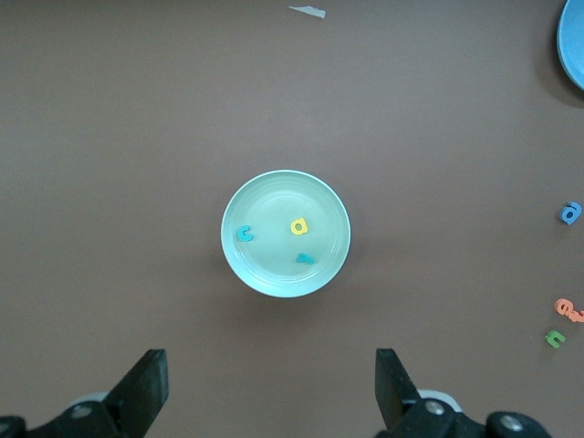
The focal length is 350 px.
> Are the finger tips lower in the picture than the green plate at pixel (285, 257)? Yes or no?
yes
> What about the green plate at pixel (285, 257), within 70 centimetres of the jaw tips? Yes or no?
yes
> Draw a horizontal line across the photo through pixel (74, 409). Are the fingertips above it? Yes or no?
yes
